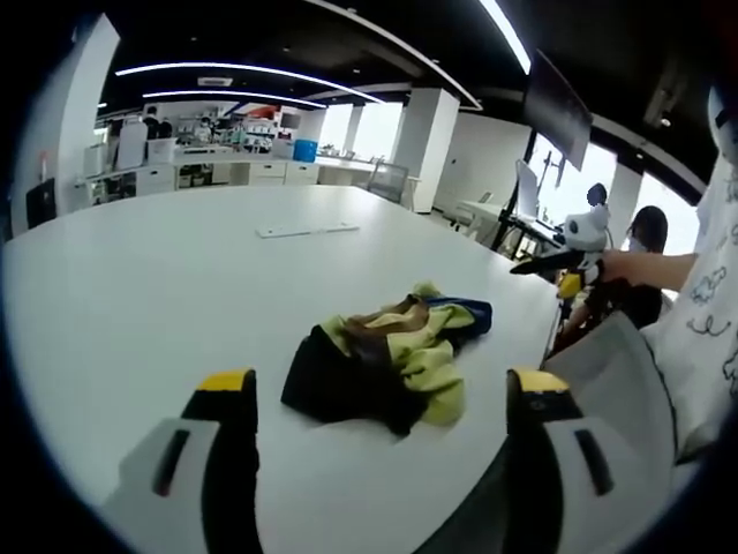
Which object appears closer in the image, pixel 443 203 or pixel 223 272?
pixel 223 272

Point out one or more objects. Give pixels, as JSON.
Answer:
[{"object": "table", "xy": [138, 289]}]

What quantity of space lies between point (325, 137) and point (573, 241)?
23.138ft

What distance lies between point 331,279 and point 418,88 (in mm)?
4992

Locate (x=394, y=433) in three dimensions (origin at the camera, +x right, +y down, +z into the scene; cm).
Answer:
(1.5, 15.8, 19.7)

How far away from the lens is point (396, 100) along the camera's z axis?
4797mm

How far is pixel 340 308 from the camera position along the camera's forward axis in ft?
1.176

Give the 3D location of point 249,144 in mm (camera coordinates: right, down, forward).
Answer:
(-3033, -2929, 4543)

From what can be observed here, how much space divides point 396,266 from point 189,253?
0.448 metres

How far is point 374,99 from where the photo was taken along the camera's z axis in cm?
501.2

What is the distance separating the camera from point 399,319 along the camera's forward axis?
284 millimetres

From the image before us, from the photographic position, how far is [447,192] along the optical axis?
5073 mm

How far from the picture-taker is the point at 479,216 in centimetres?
244.2

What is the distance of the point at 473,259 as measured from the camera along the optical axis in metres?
0.710

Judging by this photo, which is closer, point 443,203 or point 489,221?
point 489,221

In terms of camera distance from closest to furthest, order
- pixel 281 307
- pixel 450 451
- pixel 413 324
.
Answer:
pixel 450 451 → pixel 413 324 → pixel 281 307

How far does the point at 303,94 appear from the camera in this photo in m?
5.252

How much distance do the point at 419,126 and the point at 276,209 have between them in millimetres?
4284
